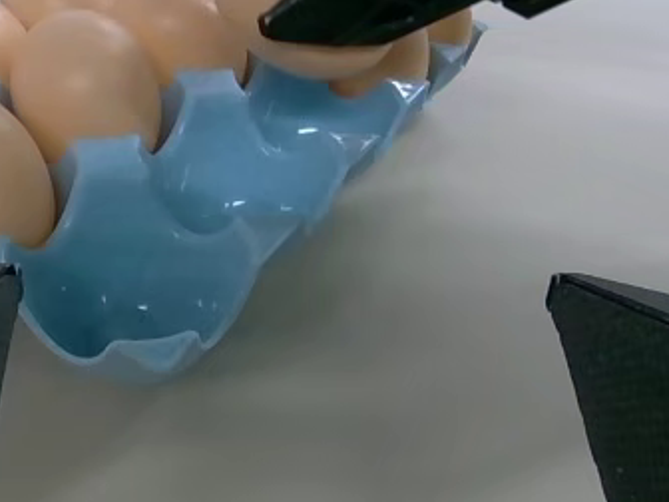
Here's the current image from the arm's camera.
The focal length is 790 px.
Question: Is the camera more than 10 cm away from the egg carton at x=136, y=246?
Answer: yep

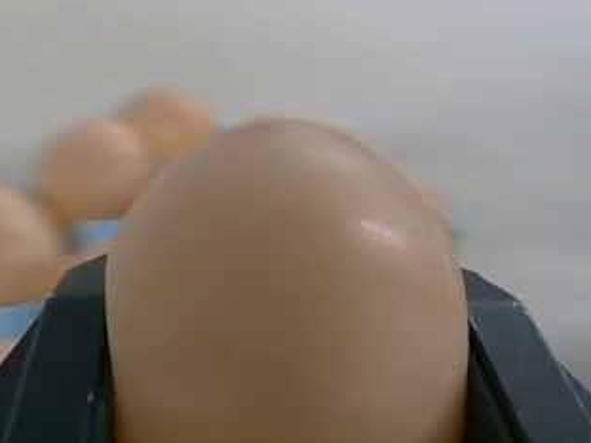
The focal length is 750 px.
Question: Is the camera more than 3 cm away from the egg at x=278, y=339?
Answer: yep

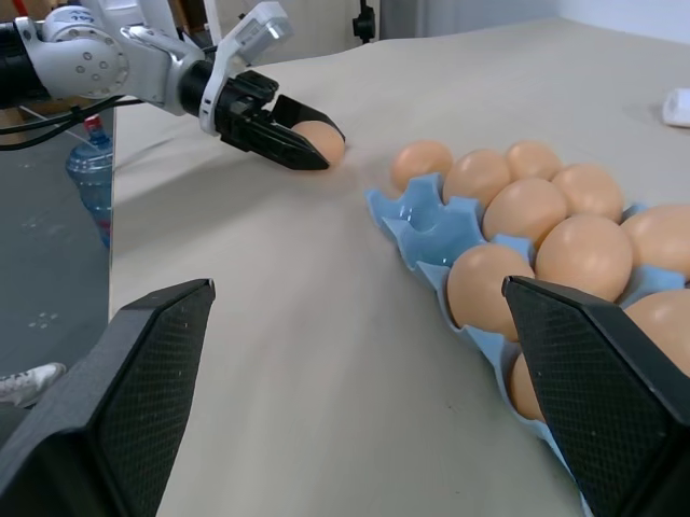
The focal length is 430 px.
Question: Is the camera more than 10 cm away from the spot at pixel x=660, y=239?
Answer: yep

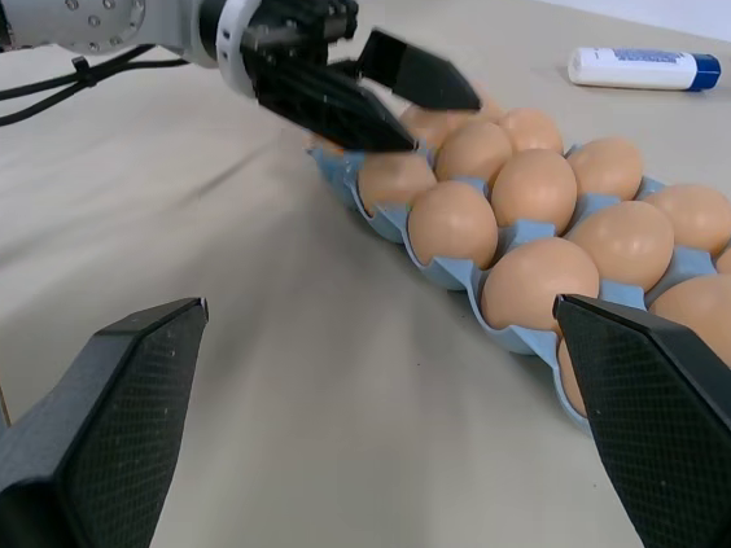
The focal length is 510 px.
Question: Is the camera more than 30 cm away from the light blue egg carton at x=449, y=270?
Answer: nope

